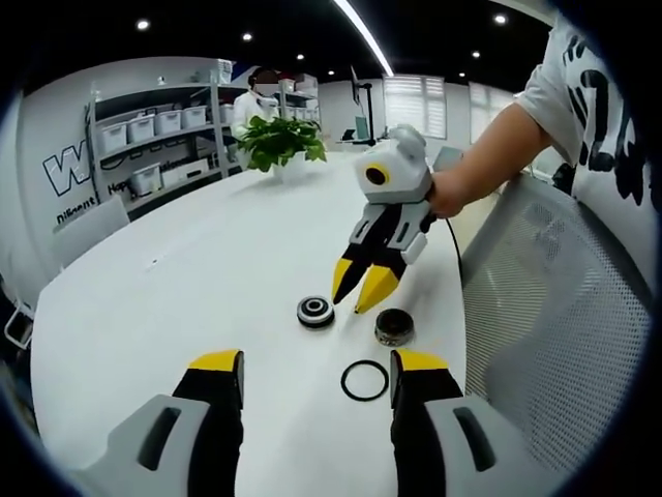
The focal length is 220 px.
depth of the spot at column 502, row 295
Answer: 21cm
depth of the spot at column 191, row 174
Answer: 209cm
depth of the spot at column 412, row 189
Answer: 20cm
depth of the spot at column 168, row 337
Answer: 22cm
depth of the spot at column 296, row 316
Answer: 26cm
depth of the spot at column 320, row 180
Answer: 87cm
